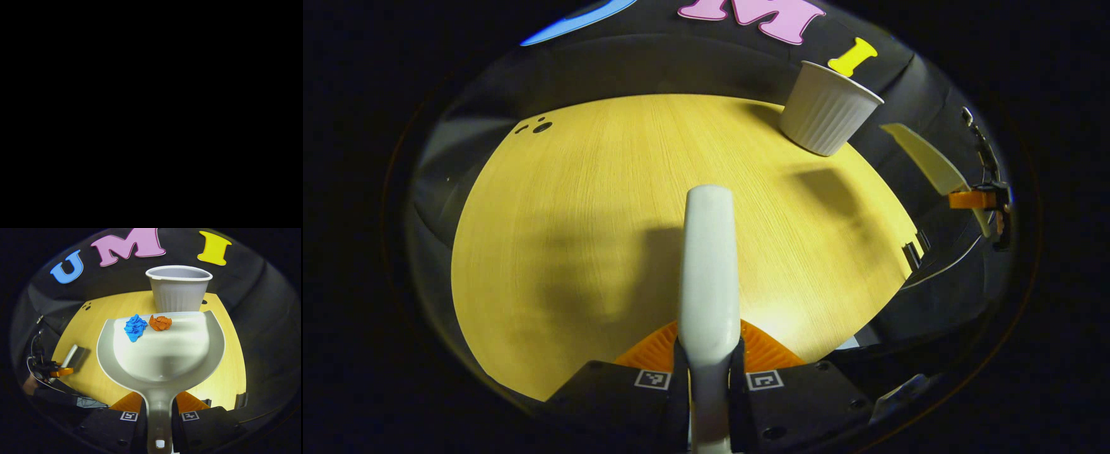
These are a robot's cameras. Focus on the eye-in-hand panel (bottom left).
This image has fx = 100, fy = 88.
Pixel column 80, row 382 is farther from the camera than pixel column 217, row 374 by 4.4 centimetres.
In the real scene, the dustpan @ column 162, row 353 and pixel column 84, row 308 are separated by 51.9 centimetres, point to point.
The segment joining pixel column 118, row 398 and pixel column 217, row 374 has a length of 23.0 centimetres.
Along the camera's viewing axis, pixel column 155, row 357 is 16.1 centimetres out.
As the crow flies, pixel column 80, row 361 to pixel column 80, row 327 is 18.0 centimetres.
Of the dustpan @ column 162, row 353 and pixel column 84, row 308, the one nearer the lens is the dustpan @ column 162, row 353.
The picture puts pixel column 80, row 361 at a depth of 25.5 centimetres.
